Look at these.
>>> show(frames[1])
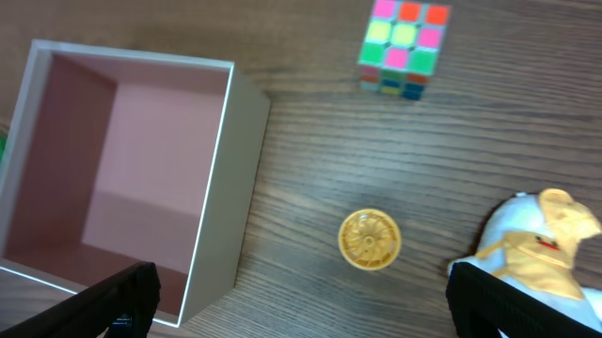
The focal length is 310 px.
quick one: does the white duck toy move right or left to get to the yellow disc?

Left.

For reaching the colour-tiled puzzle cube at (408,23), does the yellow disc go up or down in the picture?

Up.

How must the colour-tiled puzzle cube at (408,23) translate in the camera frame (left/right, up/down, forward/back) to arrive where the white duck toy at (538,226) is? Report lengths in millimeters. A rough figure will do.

85 mm right; 151 mm down; 17 mm back.

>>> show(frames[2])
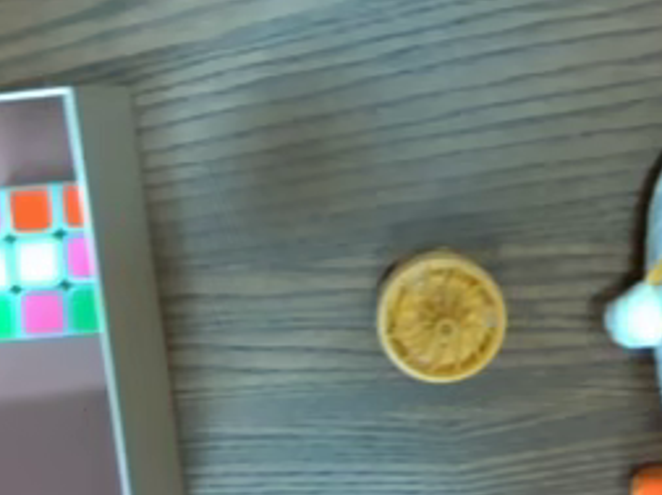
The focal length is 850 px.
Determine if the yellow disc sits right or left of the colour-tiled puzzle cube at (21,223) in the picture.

Right.

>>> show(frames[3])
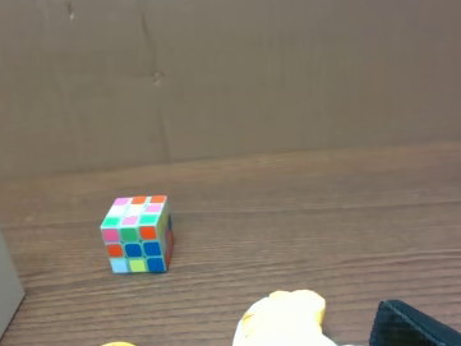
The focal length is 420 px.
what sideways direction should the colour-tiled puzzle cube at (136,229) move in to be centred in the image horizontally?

Right.

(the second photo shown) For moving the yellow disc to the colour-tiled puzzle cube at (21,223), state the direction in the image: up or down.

Up.

